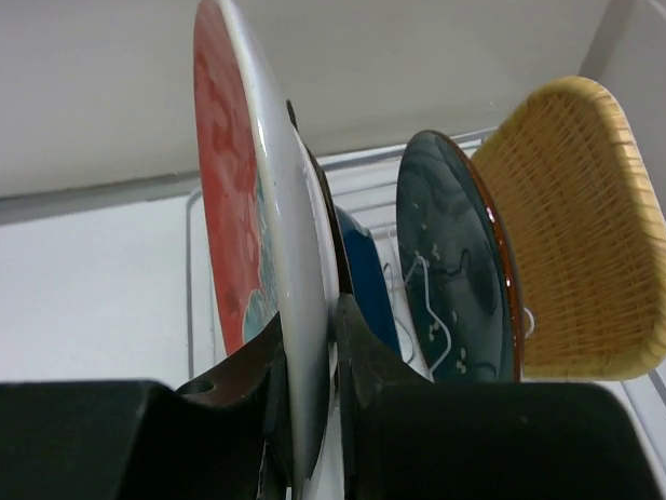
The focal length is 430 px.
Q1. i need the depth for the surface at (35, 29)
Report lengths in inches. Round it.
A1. It's about 15 inches away.

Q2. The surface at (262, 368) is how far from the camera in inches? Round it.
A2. 3 inches, roughly.

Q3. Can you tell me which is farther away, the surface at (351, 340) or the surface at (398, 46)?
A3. Farther: the surface at (398, 46)

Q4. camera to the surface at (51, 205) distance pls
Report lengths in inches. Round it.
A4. I'd say 21 inches.

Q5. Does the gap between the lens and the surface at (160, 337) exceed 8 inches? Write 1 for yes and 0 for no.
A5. 1

